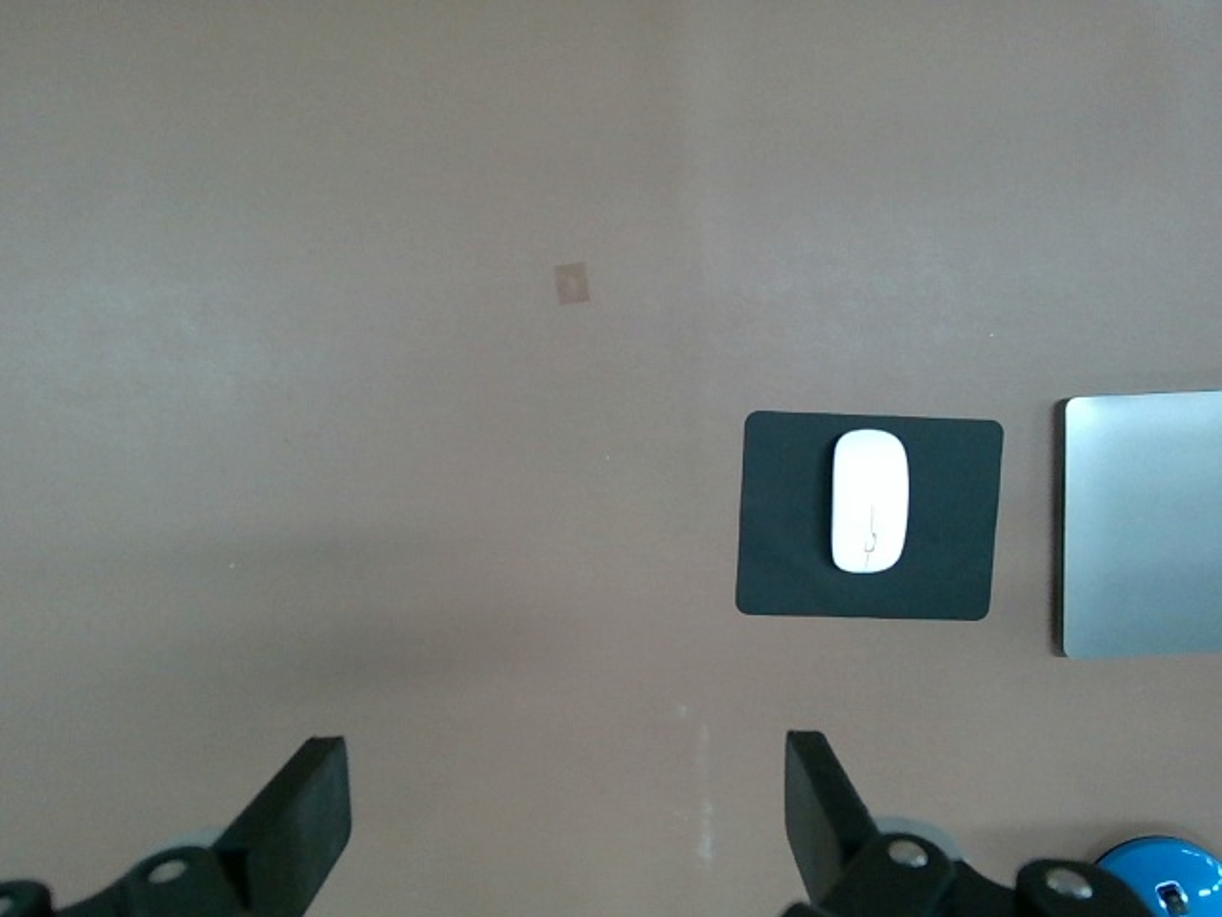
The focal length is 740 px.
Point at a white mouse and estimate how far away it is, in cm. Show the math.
Pixel: (867, 459)
Opposite edges: (869, 430), (869, 572)
Apparent span = 572 - 430 = 142 px
Real span ≈ 11.2 cm
Distance from the camera = focal length * real span / apparent span = 740 * 11.2 / 142 = 58.4 cm
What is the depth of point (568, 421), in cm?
57.9
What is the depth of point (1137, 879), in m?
0.601
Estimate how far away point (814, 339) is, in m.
0.578
